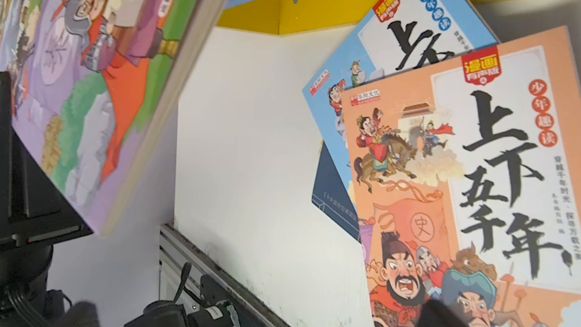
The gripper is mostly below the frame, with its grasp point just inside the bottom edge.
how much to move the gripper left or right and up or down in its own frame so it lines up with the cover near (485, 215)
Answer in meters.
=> right 0.156m, down 0.089m
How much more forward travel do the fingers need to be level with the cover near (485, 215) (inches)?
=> 5.5in
